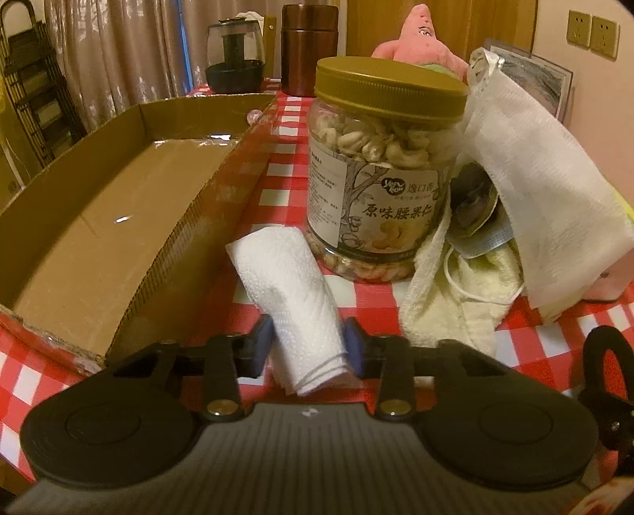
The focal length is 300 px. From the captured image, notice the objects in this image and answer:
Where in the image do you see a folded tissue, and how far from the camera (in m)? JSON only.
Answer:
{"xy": [291, 293], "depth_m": 0.154}

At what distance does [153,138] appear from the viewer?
37.2 centimetres

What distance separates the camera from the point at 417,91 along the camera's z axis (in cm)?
11.8

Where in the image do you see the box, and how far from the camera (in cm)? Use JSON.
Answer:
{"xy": [119, 222], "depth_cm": 24.4}

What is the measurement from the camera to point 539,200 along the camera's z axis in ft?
0.427

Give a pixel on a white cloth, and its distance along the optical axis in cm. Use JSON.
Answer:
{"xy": [547, 206], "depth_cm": 12.6}

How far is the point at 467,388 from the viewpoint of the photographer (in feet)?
0.200

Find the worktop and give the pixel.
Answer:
[555,357]

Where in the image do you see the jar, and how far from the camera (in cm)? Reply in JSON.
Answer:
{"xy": [384, 174], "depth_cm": 14.8}

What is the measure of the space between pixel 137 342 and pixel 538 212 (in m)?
0.218

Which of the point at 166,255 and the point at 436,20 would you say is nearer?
the point at 166,255

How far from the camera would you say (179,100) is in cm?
33.3

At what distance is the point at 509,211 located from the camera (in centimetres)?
14.8

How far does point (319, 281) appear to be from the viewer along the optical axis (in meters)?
0.166

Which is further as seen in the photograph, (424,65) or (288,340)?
(424,65)

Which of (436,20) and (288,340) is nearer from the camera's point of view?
(288,340)

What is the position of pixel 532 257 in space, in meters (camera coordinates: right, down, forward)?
(0.134, 0.004, 0.141)

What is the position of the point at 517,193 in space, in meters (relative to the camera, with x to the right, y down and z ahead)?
(0.123, -0.034, 0.141)

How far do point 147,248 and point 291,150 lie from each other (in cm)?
21.1

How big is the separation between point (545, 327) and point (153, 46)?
1868mm

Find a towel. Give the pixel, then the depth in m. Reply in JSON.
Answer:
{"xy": [448, 313], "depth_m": 0.157}

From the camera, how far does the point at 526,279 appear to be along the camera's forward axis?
0.154 meters

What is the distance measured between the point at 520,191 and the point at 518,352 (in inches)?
4.13
